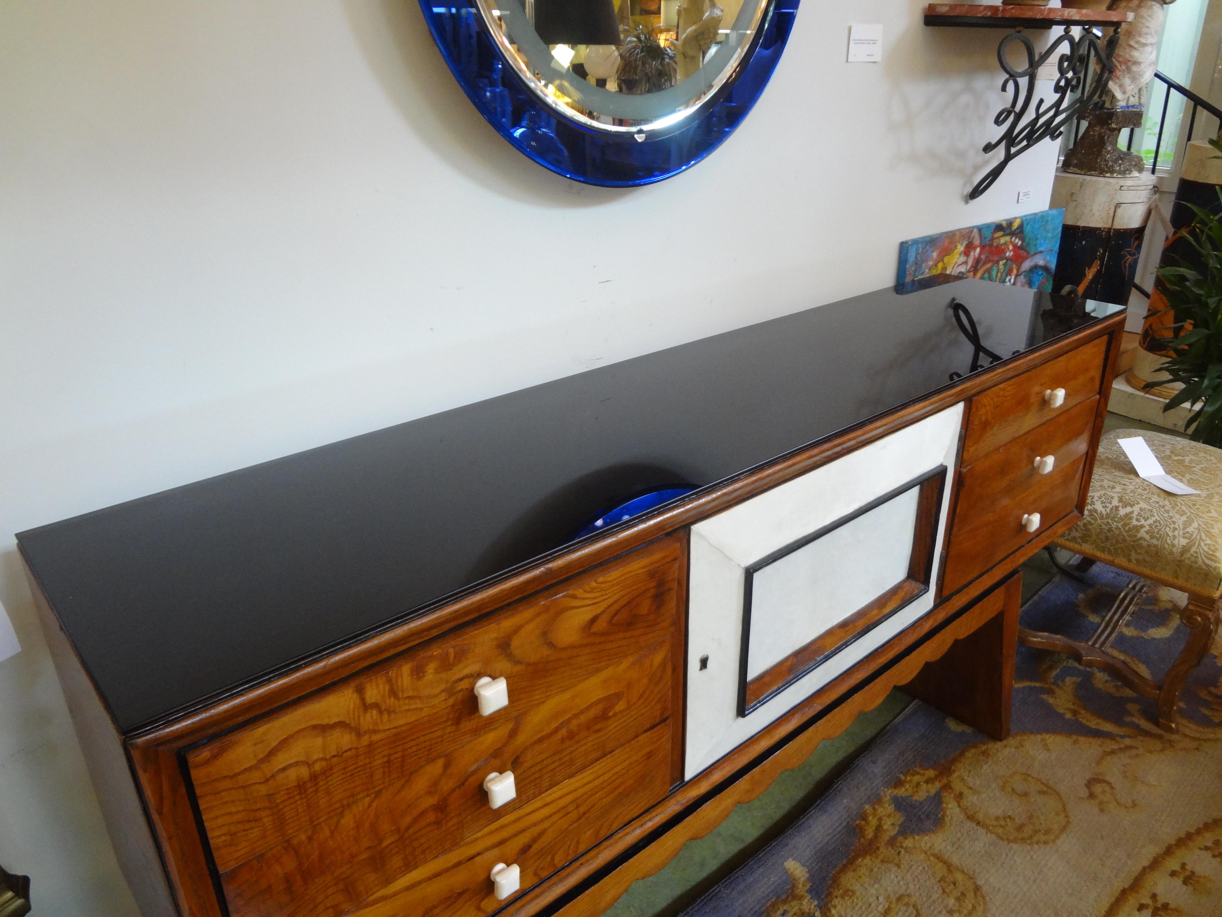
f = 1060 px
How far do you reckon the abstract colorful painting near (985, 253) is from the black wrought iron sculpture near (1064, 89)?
36.4 cm or so.
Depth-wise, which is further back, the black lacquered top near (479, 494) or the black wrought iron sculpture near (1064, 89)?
The black wrought iron sculpture is farther.
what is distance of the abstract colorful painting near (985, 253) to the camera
The camera is 236.2 cm from the abstract colorful painting near (985, 253).
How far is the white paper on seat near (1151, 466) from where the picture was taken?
Around 228.6 cm.
